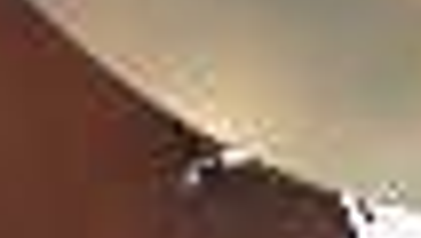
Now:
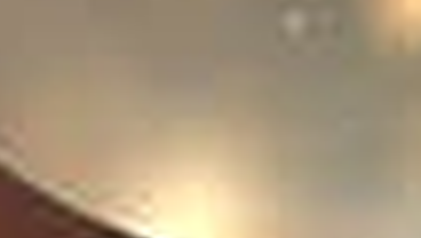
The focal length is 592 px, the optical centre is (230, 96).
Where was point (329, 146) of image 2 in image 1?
[357, 66]
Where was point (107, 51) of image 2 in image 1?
out of view
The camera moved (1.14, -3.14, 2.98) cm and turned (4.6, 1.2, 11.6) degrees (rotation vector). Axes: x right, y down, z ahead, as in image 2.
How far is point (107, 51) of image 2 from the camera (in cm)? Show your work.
Same point in image 1: out of view, so can't triangulate
Depth: about 31.9 cm
